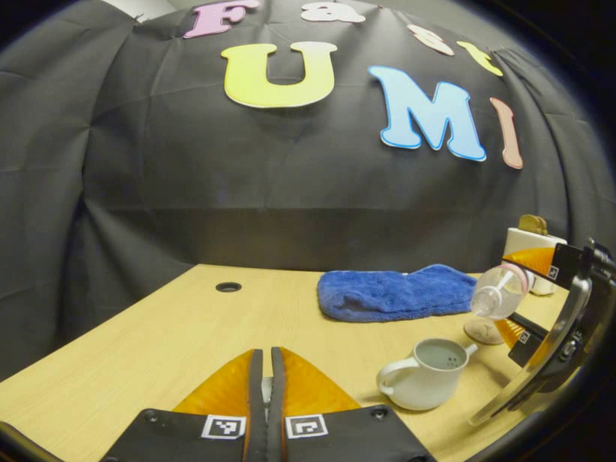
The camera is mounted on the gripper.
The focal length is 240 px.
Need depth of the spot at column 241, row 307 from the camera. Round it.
~16 inches

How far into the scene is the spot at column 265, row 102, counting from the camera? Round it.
~21 inches

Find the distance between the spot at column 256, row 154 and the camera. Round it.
~23 inches

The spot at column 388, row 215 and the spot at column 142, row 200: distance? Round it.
~26 inches

